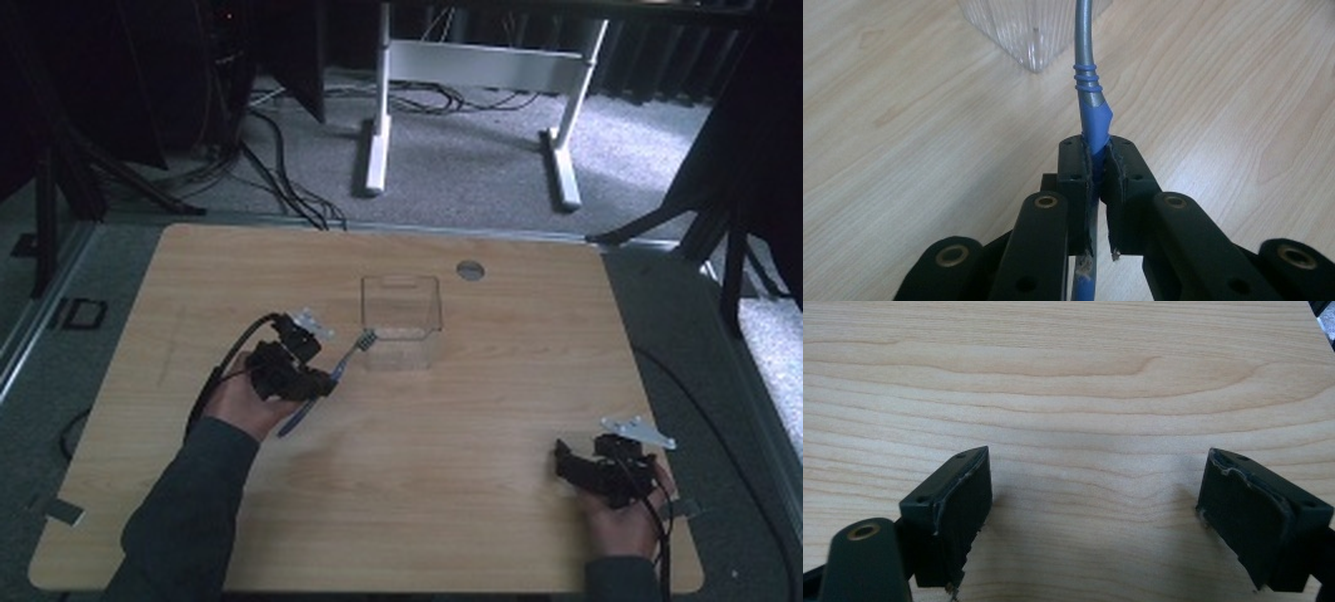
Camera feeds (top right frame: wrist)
Seen from the camera, which is farther off, the spot at pixel x=1213, y=176 or the blue handle at pixel x=1092, y=134?

The spot at pixel x=1213, y=176

Give me the range from the camera to the spot at pixel x=818, y=260.

Approximately 6.3 inches

Estimate the distance between the camera and the spot at pixel x=1265, y=18.

Approximately 9.5 inches

Estimate how far from the lens the spot at pixel x=943, y=151 is.

Approximately 7.3 inches

